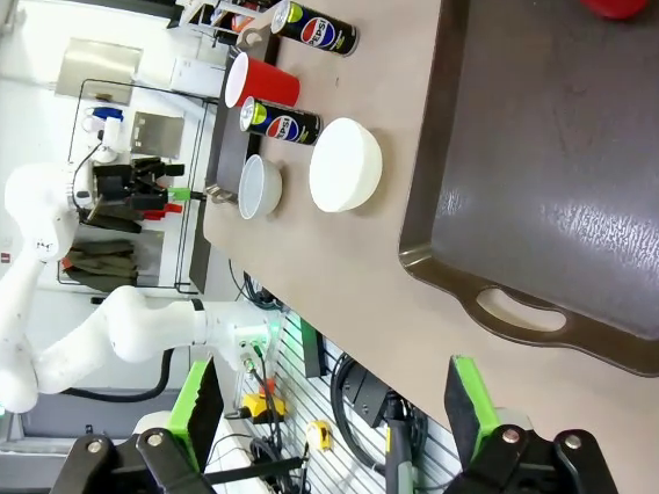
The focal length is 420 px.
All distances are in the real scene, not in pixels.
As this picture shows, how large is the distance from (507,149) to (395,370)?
0.258 m

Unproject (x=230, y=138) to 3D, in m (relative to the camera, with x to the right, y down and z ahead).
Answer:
(-0.233, -0.255, 0.950)

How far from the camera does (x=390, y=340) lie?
0.455 metres

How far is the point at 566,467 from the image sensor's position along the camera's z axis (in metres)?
0.079

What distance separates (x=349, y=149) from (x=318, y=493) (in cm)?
73.3

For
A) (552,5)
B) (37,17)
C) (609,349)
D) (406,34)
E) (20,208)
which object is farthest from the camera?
(37,17)

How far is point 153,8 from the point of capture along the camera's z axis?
3510 mm

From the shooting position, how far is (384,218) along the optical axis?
1.577ft

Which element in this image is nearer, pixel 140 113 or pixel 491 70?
pixel 491 70

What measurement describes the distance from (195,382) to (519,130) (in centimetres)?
32.2

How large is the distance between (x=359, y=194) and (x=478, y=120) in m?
0.156

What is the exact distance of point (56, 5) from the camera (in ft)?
9.999

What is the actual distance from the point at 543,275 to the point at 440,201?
13.6cm

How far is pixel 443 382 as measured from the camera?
0.383 m

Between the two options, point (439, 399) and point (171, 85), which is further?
point (171, 85)

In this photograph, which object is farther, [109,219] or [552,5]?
[109,219]

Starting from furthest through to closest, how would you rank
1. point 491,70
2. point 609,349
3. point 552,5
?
point 491,70 > point 552,5 > point 609,349

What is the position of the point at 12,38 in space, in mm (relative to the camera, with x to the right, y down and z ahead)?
(-3135, -2068, 2941)

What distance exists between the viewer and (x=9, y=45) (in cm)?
295.5

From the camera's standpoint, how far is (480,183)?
36.0 cm

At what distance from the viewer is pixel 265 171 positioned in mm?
668

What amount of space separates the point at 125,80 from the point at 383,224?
4096 millimetres

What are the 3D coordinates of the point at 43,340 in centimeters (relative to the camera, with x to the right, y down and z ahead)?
(-324.7, 106.0, 393.7)
